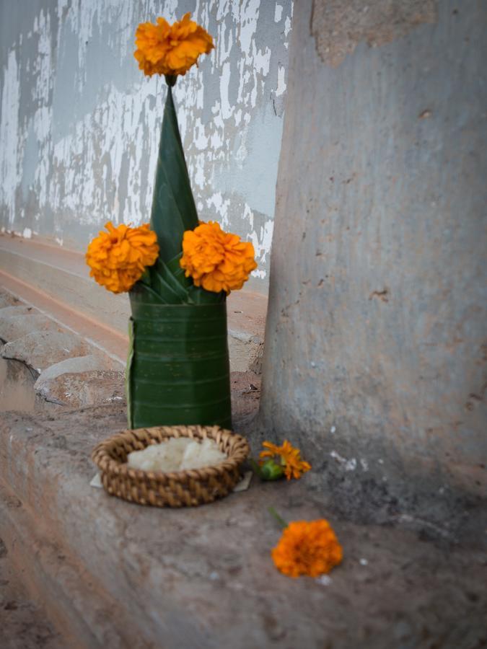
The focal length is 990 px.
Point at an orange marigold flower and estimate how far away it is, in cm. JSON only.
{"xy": [170, 46], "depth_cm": 64.1}
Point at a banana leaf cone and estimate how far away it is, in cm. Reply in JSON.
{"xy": [175, 314], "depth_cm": 64.1}
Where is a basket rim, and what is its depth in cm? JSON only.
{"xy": [161, 476], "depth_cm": 55.5}
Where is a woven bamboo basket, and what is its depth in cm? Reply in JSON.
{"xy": [169, 482], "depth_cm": 55.6}
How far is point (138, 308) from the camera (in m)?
0.65
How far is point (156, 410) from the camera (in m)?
0.65
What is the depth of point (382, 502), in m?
0.57
